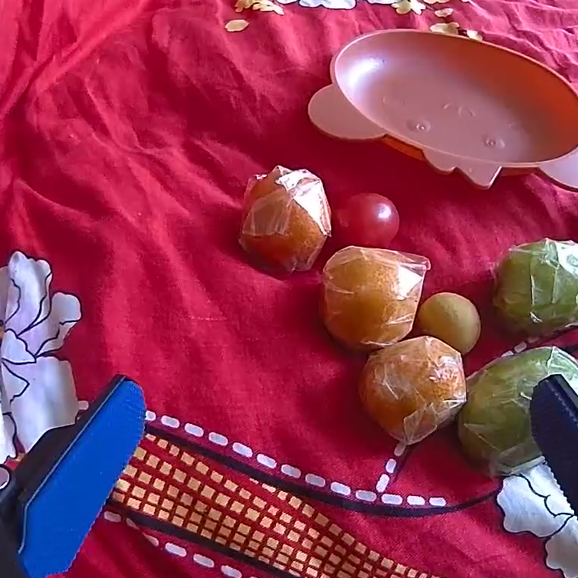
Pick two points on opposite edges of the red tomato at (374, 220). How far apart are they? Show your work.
Actual size: about 2.8 cm
Edge pixels: (335, 220), (399, 220)
Apparent size = 399 - 335 = 64 px
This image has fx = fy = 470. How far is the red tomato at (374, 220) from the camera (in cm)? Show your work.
Depth = focal length * actual size / apparent size = 470 * 2.8 / 64 = 20.6 cm
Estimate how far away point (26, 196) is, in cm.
20.2
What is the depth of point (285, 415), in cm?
15.8
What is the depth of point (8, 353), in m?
0.159
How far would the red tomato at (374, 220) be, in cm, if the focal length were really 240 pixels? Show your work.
Depth = focal length * actual size / apparent size = 240 * 2.8 / 64 = 10.5 cm
